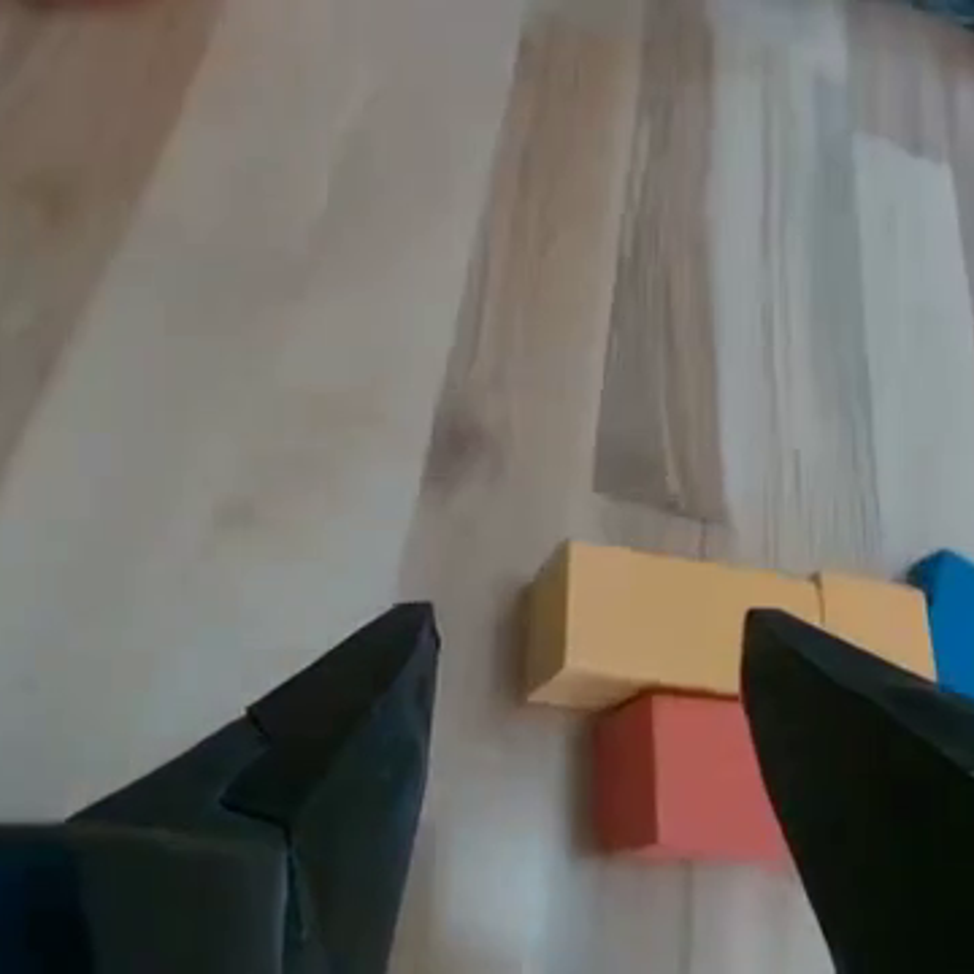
The gripper won't move. Which way, right or left in this image, does the orange block @ 869,610 have to travel to get in line with it? Left
Hey, the place where the unmarked red block @ 683,807 is: how would the orange block @ 869,610 have to move to get there, in the camera's left/right, up/down and forward/back? 47 mm to the left, then 35 mm down, then 26 mm back
